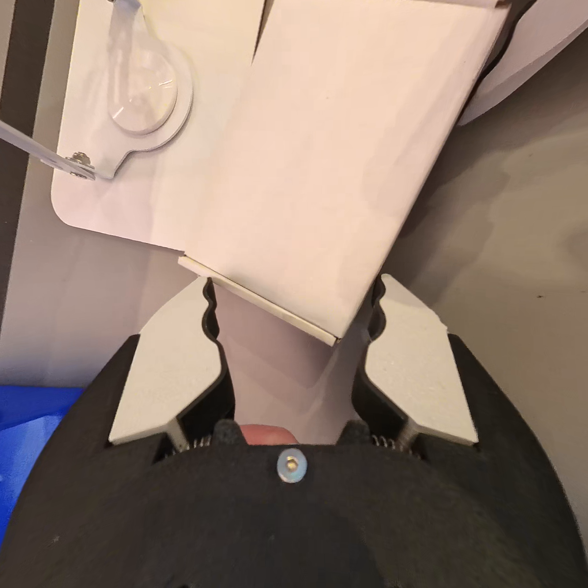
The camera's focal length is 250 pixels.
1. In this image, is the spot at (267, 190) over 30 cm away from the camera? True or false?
false
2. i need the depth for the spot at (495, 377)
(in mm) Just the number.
161
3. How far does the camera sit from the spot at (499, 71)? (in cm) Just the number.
11.8
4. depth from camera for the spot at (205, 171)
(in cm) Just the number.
19.4
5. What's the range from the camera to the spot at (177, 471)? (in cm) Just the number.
4.8
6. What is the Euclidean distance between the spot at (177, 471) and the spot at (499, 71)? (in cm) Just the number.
19.9
